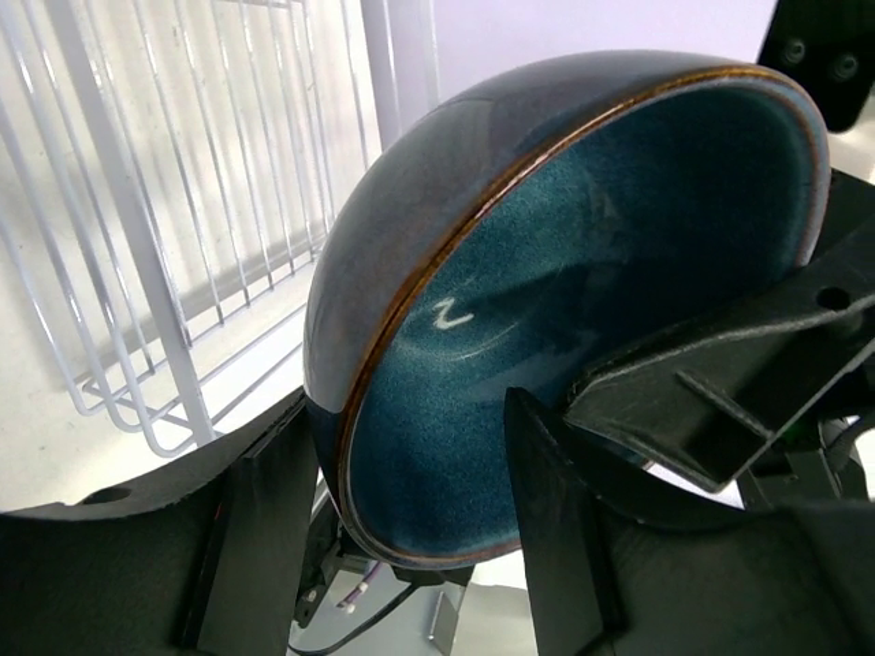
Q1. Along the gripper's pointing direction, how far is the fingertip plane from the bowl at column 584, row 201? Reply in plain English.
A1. The along-axis distance from the fingertips to the bowl works out to 55 mm.

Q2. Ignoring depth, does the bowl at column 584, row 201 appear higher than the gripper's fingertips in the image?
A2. Yes.

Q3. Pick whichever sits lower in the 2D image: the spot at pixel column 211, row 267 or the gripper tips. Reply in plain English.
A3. In the 2D image, the gripper tips appear lower than the spot at pixel column 211, row 267.

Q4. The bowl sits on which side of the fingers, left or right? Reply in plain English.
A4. Relative to the gripper, the bowl is on the right.

